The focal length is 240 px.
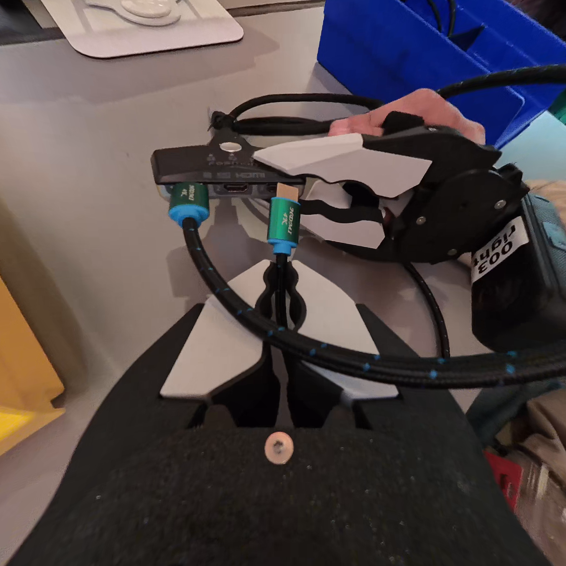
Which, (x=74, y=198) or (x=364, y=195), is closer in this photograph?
(x=364, y=195)

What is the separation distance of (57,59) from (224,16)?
0.787ft

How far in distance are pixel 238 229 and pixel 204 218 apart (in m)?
0.10

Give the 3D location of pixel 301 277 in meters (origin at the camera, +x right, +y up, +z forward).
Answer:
(0.009, 0.002, 0.111)

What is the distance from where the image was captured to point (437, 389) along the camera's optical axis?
6.2 cm

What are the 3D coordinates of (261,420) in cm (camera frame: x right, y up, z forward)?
(-1.6, -10.1, 17.5)

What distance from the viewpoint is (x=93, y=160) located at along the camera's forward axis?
0.23 meters

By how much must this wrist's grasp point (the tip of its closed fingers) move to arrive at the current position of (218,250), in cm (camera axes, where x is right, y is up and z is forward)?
(-5.8, 2.0, 7.6)

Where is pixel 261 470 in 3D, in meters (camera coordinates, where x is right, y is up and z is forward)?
(-0.004, -0.036, 0.046)

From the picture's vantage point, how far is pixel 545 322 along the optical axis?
9.6 centimetres

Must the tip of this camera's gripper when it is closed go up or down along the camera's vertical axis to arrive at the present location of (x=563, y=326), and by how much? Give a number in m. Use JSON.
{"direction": "down", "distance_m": 0.027}

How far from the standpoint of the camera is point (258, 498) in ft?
0.14

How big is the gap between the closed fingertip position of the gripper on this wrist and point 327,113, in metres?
0.29

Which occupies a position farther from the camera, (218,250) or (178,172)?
(218,250)

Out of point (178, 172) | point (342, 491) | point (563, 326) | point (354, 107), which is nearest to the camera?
point (342, 491)

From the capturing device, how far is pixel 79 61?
27.1 cm

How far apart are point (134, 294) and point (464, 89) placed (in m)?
0.28

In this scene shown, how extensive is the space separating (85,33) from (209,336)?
429 millimetres

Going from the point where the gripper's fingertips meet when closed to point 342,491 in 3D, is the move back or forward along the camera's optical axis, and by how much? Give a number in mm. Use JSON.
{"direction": "back", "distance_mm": 100}

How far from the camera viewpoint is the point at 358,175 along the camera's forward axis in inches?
5.53

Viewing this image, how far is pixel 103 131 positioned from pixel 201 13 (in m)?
0.27

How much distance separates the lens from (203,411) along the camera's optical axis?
0.06 meters

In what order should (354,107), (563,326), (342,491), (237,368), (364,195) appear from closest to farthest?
1. (342,491)
2. (237,368)
3. (563,326)
4. (364,195)
5. (354,107)

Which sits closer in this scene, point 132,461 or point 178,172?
point 132,461

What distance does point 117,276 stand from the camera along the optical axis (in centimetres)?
19.3

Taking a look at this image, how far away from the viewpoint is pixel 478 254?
0.16 meters
